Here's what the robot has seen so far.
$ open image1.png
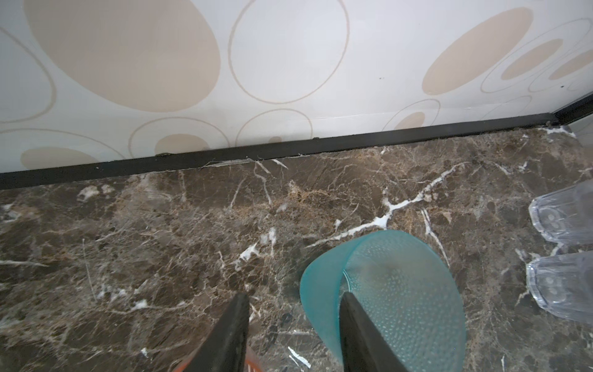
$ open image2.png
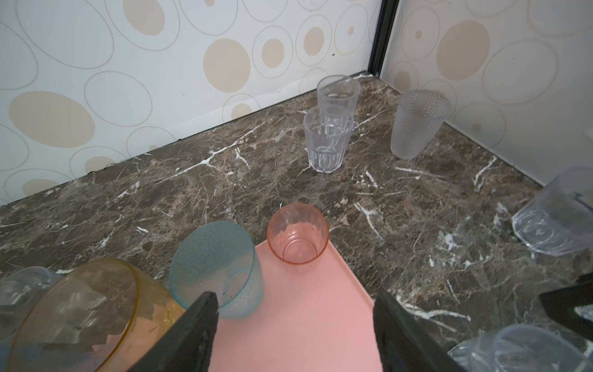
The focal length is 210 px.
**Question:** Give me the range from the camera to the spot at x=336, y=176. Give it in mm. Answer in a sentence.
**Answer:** It's roughly 391 millimetres from the lens.

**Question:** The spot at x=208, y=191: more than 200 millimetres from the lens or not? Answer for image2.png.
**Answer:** yes

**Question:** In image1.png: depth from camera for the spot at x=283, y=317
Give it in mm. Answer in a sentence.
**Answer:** The camera is 199 millimetres from the spot at x=283, y=317.

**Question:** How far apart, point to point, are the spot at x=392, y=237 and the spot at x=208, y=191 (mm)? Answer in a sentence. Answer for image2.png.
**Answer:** They're about 323 millimetres apart.

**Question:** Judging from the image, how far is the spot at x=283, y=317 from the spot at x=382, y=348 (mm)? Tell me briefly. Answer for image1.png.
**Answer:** 157 millimetres

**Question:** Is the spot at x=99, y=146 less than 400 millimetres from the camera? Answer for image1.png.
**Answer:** yes

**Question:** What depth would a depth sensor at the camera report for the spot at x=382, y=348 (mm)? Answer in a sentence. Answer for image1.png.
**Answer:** Its depth is about 64 millimetres.

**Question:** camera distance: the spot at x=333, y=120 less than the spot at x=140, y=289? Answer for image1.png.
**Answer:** no

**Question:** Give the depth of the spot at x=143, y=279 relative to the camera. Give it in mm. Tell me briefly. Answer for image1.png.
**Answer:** Estimated at 184 millimetres.

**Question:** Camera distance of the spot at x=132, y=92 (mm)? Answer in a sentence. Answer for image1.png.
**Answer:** The camera is 169 millimetres from the spot at x=132, y=92.

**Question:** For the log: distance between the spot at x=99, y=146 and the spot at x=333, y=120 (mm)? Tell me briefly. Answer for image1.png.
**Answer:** 262 millimetres

